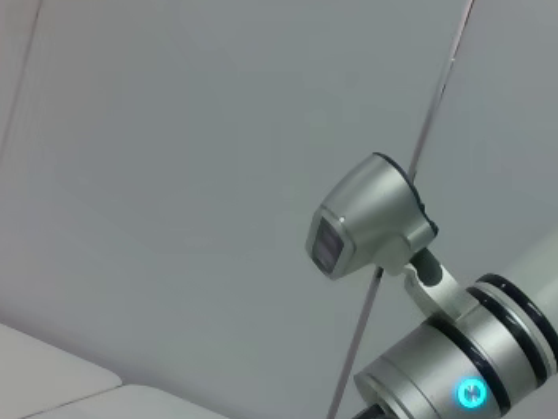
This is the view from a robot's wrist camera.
So how far away from us is the spot at pixel (506,157) in this picture, in millimetres? Just the number. 747
If you measured straight from the spot at pixel (146,7) to the spot at pixel (506,157) with a ruler, what would you get, in millimetres? Just the number. 325
Tell me the distance from the viewpoint to the spot at pixel (191,148). Report lengths in millimetres. Just the number. 822
